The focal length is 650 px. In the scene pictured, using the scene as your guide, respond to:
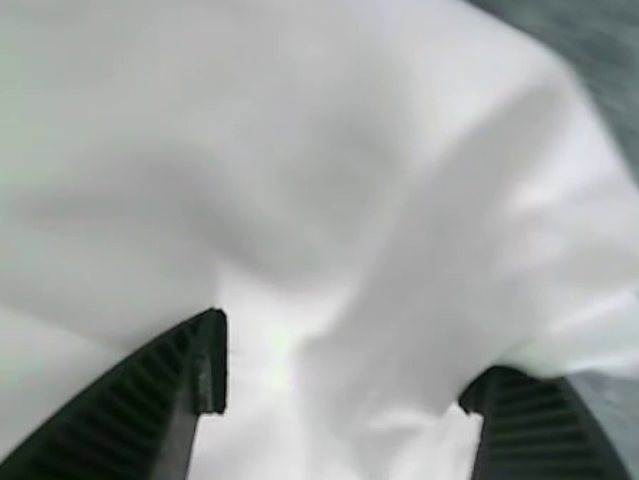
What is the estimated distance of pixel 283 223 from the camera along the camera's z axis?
148 mm

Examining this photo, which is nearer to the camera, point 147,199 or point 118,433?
point 118,433

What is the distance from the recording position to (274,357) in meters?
0.15

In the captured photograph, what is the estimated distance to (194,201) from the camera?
0.15 m

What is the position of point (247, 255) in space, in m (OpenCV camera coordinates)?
(-0.016, 0.003, 0.149)

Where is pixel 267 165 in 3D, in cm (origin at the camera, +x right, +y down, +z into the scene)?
(-1.2, -1.7, 14.5)

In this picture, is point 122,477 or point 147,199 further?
point 147,199

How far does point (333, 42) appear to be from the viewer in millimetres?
143

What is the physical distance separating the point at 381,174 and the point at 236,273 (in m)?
0.04

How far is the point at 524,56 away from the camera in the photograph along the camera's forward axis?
0.14 meters

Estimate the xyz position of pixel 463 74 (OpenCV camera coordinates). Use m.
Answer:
(0.031, -0.036, 0.144)

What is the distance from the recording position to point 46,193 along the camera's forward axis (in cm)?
14.3

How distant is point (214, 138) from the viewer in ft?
0.47

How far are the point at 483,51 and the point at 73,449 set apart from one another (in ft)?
0.36

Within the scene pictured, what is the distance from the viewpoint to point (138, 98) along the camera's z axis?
0.14 m

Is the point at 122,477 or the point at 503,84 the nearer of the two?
the point at 122,477

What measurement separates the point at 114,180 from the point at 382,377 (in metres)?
0.07

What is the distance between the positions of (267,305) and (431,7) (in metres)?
0.07

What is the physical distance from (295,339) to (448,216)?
0.04m

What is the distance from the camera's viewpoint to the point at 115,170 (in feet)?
0.47

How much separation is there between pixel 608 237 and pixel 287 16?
0.281ft
